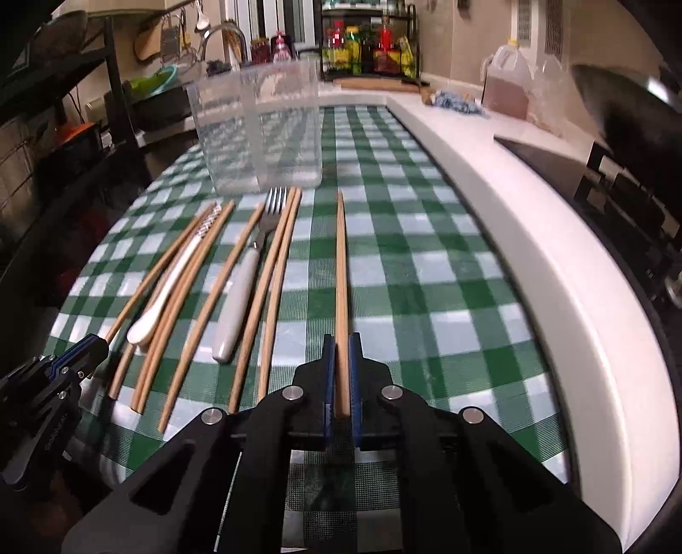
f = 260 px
Query: Is the point at 527,341 out past 22 centimetres from the camera? (Y/N)
Result: N
Query: The point at 278,350 — depth? Answer in centimeters. Round it.
Result: 16
Query: So how far is the point at 518,183 from the point at 297,227? Answer in centimeters. Round it.
Result: 22
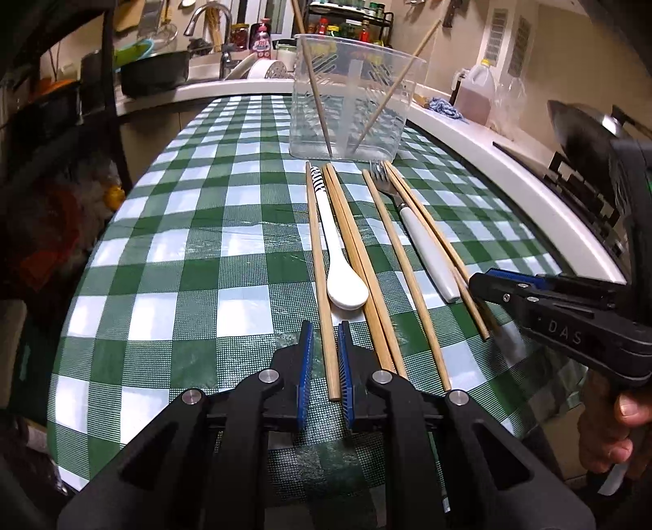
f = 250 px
Query: Is the point at 339,112 out past 12 centimetres from the camera? (Y/N)
Result: Y
Query: The point at 477,101 — depth? Answer in centimeters. Round it.
Result: 59
Query: So how far is the point at 339,112 from the point at 366,213? Answer in centimeters. Round it.
Result: 14
